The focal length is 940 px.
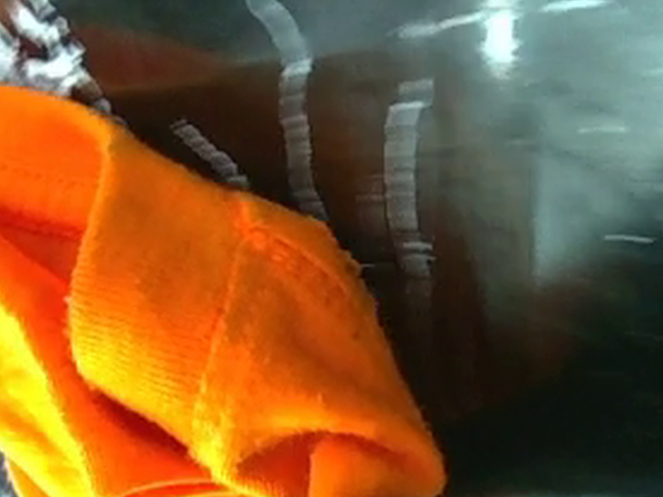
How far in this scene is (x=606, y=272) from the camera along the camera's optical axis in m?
0.090

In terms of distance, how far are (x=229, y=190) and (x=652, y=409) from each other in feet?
0.197

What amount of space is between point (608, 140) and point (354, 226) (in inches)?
1.62

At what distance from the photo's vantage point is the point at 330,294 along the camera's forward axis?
0.116 m

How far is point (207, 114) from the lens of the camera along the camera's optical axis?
0.128m

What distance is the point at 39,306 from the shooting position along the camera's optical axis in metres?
0.148

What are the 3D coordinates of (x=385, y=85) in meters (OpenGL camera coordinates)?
(0.006, 0.016, -0.099)

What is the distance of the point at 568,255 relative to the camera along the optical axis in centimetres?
9.2

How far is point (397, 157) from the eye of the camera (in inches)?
4.08

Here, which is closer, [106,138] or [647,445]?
[647,445]

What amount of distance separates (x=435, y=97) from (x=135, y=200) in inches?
1.85

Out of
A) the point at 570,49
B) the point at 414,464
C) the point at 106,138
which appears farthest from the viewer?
the point at 106,138

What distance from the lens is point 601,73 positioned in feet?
0.258

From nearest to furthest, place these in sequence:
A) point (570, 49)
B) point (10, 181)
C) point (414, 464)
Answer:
point (570, 49) → point (414, 464) → point (10, 181)

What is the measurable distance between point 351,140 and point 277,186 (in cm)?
2.0

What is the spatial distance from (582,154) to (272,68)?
0.041 metres

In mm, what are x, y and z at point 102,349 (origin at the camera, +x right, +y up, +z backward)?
(-29, -13, -121)

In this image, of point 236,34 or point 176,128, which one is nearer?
point 236,34

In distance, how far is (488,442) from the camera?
0.121 m

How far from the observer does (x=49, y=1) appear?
14.2 centimetres

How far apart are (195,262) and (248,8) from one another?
0.032m

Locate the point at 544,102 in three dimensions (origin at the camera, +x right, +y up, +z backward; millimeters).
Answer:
(19, 13, -85)

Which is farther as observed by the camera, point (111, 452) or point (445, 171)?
point (111, 452)
